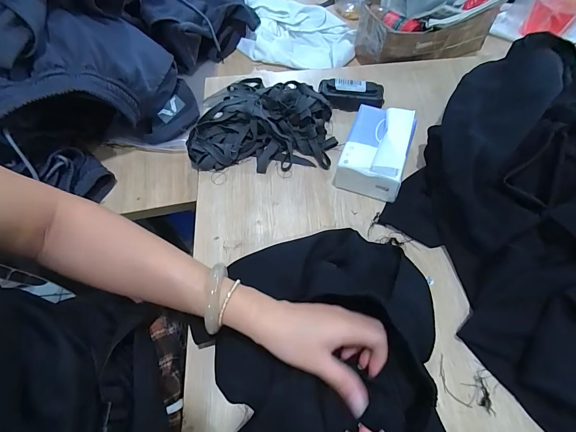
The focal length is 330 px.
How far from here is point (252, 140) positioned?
0.502 meters

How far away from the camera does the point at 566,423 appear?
1.085ft

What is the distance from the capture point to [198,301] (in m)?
0.316

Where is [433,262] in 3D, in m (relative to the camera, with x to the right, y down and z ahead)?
(0.188, 0.060, 0.424)

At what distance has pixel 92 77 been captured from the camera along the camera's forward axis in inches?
17.78

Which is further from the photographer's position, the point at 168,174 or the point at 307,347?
the point at 168,174

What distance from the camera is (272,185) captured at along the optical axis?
48.7 cm

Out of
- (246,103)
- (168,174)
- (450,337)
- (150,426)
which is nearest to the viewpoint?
(150,426)

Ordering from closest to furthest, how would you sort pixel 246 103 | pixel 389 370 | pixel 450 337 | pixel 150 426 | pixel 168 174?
pixel 150 426 → pixel 389 370 → pixel 450 337 → pixel 246 103 → pixel 168 174

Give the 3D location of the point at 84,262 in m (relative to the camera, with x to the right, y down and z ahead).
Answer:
(-0.190, 0.044, 0.305)

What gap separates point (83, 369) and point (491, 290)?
0.412 m

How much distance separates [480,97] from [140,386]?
1.753 ft

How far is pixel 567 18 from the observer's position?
1.986ft

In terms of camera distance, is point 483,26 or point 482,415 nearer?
point 482,415

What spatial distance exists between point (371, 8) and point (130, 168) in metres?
0.527

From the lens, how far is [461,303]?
1.318 feet

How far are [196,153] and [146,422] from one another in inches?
13.99

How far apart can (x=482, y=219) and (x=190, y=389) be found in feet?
1.243

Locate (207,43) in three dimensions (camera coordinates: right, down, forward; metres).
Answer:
(-0.162, -0.346, 0.657)

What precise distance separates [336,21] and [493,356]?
26.70 inches

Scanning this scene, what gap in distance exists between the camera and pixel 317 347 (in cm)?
31.2

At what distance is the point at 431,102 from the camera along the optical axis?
1.823 feet

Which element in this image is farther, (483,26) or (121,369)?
(483,26)
